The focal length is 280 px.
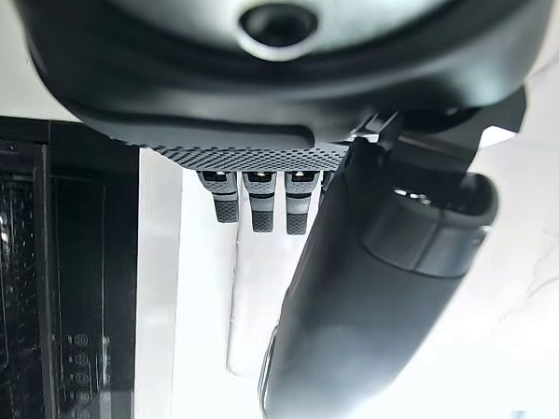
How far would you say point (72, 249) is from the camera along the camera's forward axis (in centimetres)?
30.9

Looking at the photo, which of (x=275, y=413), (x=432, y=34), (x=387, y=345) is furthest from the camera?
(x=275, y=413)

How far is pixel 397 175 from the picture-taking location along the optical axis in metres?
0.056

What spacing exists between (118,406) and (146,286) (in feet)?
0.582

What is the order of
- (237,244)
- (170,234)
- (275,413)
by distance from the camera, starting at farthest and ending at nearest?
(237,244)
(170,234)
(275,413)

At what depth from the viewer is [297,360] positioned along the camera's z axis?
79 millimetres

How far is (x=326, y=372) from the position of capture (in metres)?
0.078

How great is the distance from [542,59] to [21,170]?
1.030m

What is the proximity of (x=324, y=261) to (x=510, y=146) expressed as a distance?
0.877 metres

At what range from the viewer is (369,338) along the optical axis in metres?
0.069

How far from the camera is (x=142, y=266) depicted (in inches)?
10.85

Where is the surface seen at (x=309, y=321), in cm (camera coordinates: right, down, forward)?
(0.8, 2.9, 7.1)

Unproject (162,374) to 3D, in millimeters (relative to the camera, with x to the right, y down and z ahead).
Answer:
(-123, 174, 291)

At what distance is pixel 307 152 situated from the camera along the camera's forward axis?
0.088 m

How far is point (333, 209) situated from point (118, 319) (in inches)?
13.51

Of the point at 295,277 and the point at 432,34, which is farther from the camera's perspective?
the point at 295,277

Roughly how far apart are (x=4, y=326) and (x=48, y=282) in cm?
8.2

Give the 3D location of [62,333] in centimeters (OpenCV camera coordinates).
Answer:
(-24.9, 14.3, 32.1)

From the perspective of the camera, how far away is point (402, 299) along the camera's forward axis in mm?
62

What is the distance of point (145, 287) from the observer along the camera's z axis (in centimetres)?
27.8

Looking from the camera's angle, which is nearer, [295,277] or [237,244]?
[295,277]

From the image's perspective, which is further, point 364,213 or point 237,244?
point 237,244

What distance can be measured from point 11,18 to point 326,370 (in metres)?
0.396
